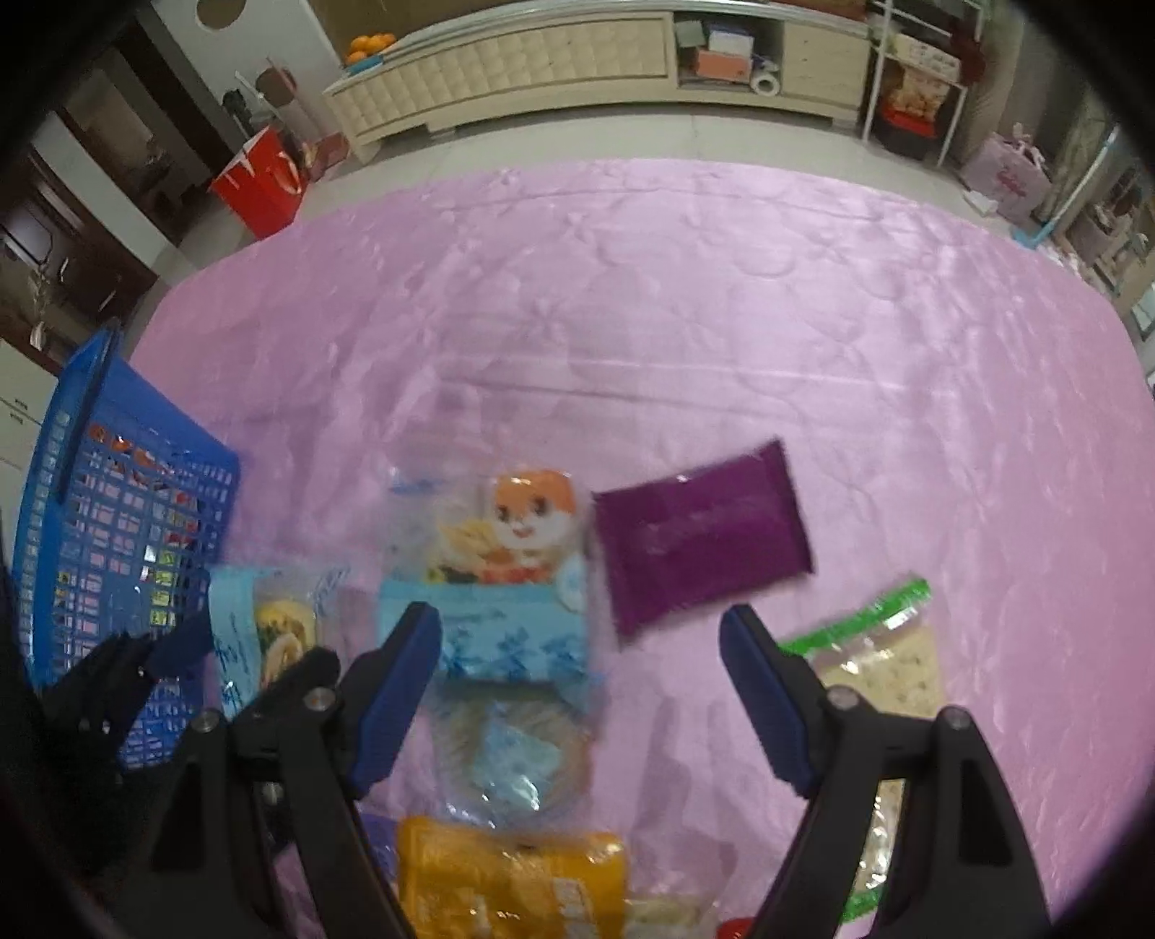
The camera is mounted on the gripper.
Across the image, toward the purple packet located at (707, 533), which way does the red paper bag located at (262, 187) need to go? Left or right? Right.
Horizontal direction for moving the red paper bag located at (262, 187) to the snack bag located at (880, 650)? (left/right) Right.
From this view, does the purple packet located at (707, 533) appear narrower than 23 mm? No.
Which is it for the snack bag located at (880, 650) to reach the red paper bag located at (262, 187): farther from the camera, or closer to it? Farther.
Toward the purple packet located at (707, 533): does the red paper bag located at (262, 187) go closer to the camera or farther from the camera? Closer.
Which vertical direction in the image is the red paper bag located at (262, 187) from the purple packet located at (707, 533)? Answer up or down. Up.
